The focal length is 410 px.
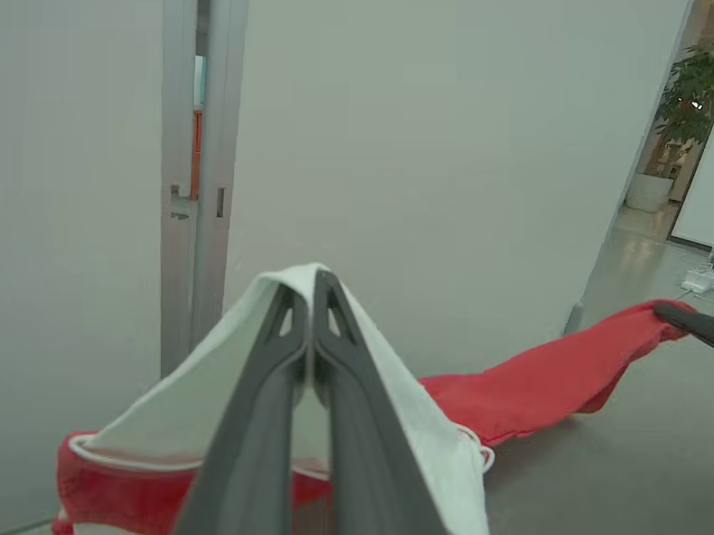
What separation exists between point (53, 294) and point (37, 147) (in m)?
0.148

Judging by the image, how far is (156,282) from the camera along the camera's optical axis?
0.442 m

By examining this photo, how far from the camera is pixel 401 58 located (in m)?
0.543

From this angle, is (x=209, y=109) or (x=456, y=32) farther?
(x=456, y=32)

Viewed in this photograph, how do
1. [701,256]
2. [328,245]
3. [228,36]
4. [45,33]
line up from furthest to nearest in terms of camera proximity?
[701,256] > [328,245] > [228,36] > [45,33]

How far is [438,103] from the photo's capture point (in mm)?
609

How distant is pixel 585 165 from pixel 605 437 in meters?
0.683

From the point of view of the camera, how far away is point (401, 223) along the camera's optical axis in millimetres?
648

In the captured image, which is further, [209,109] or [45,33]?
[209,109]

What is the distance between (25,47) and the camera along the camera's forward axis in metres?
0.302

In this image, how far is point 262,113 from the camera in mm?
454

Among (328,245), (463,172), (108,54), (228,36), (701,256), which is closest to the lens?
(108,54)

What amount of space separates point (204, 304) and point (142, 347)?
89mm

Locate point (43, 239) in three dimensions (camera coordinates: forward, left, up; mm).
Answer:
(357, 305, 27)

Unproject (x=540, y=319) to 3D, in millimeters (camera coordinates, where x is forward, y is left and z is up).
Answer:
(1035, -429, -122)

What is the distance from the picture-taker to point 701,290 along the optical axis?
2.319m

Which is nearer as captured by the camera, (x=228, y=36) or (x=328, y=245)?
(x=228, y=36)

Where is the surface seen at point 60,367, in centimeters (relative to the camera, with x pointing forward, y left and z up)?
(40.6, 32.5, -11.1)

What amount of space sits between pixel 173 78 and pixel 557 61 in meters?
0.649

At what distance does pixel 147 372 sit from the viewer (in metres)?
0.472

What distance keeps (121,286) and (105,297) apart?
2.1cm

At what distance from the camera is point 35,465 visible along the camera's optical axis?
1.387ft

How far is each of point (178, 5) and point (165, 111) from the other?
100 millimetres
